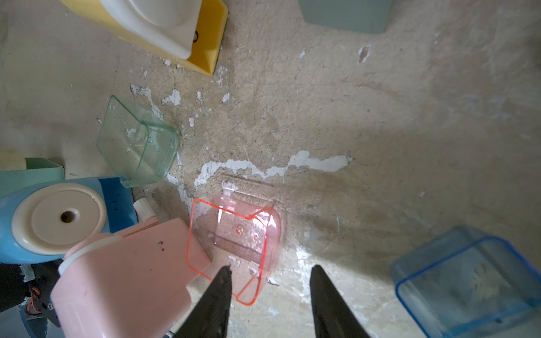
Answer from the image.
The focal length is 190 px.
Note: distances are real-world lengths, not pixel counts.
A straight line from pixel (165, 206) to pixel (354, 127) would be 18.0 centimetres long.
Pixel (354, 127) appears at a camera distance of 12.0 centimetres.
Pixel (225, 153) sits 15.7 centimetres from the camera.
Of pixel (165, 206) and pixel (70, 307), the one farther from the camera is pixel (165, 206).
